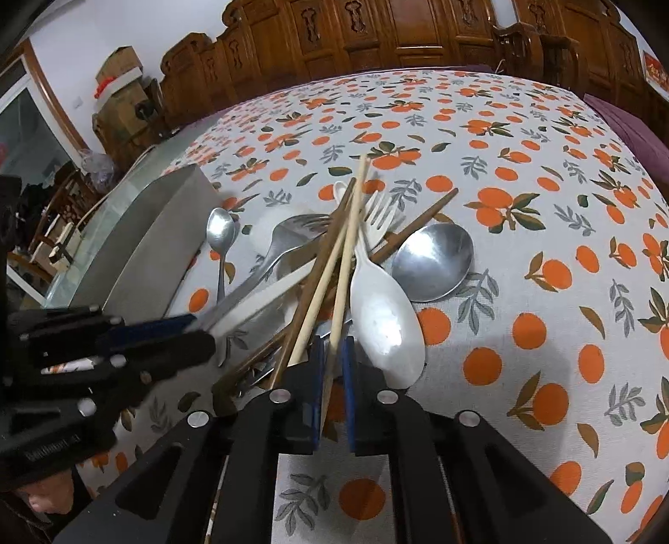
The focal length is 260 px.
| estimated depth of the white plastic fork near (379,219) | 17 cm |
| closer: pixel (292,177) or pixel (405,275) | Pixel (405,275) |
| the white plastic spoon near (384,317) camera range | 12 cm |
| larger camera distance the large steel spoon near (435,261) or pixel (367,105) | Pixel (367,105) |
